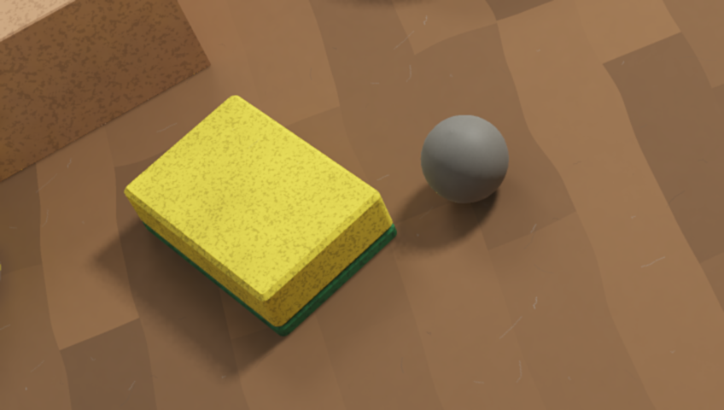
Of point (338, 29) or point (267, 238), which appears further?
point (338, 29)

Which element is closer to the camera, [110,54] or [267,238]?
[267,238]

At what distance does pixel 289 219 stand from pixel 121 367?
94 millimetres

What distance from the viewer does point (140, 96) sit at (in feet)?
2.919

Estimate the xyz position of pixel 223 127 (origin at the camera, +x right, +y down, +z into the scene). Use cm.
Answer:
(-6.0, -3.3, 82.6)

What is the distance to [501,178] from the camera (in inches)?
30.61

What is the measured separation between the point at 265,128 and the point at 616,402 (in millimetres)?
203

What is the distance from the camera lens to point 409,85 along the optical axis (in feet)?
2.778

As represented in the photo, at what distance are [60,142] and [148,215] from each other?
96 millimetres

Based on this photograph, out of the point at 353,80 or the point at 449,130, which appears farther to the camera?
the point at 353,80

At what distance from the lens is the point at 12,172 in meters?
0.888

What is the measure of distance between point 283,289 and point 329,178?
0.177 ft

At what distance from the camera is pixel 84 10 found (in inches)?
33.34

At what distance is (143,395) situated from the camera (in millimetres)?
781

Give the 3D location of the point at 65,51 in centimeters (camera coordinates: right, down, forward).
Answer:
(-13.2, -6.8, 85.7)

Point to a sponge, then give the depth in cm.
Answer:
(261, 213), 78.6 cm

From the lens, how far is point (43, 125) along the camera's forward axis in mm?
878

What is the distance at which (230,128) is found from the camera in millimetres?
824
